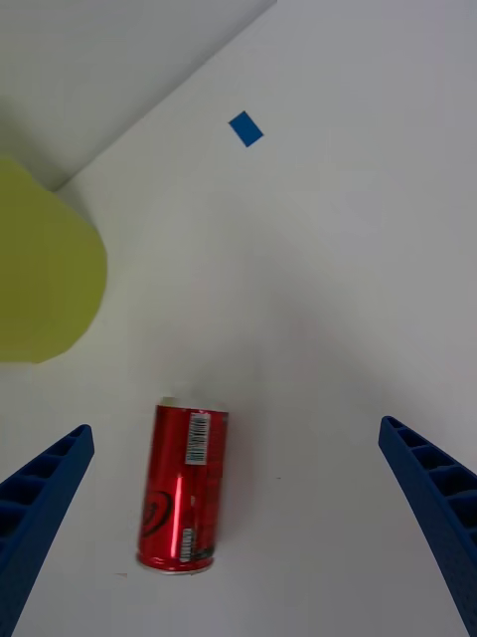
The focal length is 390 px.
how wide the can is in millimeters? It measures about 50 mm.
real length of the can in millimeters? Maybe 100 mm.
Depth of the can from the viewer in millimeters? Estimated at 246 mm.
